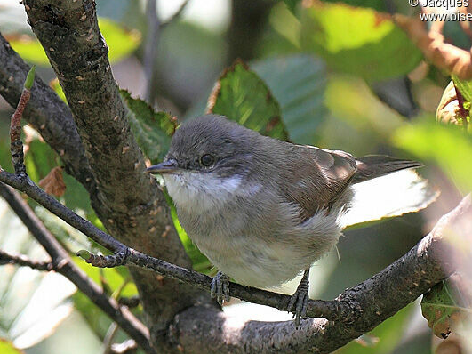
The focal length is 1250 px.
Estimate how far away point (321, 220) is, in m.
0.578
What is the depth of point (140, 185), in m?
0.453
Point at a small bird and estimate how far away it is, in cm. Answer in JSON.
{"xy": [261, 200], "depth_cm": 59.3}
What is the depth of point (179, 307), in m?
0.481
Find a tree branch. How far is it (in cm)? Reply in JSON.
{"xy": [320, 333], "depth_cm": 42.5}
